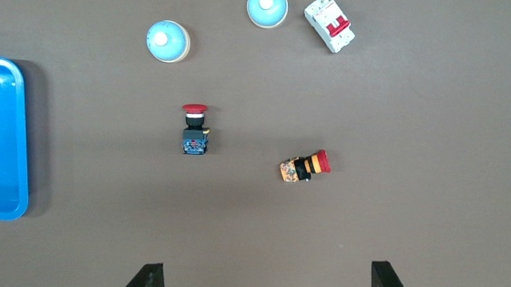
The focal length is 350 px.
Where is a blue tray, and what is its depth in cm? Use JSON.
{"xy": [12, 154], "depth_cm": 58.5}
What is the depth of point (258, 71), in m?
0.566
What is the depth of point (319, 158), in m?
0.554
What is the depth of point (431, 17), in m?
0.551
